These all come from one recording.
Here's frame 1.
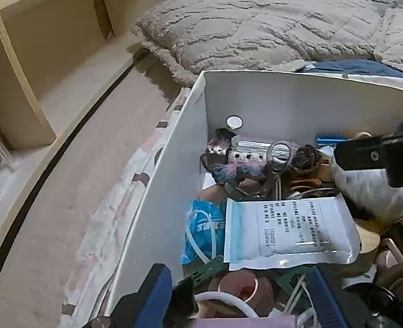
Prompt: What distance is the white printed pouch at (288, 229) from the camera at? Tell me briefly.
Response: 184 millimeters or so.

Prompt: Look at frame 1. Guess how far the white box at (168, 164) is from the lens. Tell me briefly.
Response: 193 millimeters.

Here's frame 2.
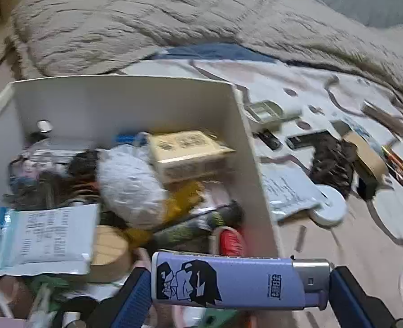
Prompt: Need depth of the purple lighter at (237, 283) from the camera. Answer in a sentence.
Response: It's about 104 millimeters away.

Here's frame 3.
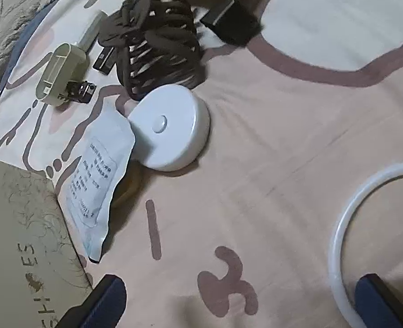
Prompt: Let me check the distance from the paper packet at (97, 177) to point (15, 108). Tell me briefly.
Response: 265 millimeters or so.

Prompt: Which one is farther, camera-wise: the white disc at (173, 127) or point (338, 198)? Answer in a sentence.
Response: The white disc at (173, 127) is farther.

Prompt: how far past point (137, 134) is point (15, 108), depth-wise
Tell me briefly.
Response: Just about 156 millimeters.

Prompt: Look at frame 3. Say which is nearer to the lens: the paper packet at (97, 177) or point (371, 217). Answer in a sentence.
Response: Point (371, 217) is nearer the lens.

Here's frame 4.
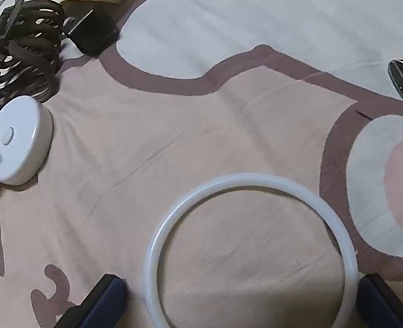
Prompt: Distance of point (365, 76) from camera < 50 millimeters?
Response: no

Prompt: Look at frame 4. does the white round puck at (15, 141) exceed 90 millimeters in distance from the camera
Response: yes

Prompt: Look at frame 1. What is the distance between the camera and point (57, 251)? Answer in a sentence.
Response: It's about 285 millimeters away.

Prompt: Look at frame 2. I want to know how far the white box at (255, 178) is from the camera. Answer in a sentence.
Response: The depth is 207 millimeters.

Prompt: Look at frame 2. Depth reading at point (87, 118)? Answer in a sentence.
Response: Point (87, 118) sits about 304 millimeters away.

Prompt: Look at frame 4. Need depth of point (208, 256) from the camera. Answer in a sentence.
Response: I'd say 99 millimeters.

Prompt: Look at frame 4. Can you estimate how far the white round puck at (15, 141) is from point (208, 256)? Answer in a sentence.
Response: It's about 121 millimeters.

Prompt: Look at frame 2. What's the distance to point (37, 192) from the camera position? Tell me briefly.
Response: 222 millimeters.

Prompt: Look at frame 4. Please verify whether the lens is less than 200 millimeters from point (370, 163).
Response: yes

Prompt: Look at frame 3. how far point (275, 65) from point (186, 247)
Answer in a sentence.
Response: That's roughly 110 millimeters.

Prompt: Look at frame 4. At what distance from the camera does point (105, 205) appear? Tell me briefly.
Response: 115 millimeters or so.

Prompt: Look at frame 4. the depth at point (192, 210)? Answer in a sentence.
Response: The depth is 106 millimeters.

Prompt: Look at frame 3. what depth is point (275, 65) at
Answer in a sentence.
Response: Its depth is about 143 millimeters.

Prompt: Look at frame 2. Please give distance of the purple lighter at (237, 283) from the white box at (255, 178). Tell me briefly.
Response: Straight line: 113 millimeters.

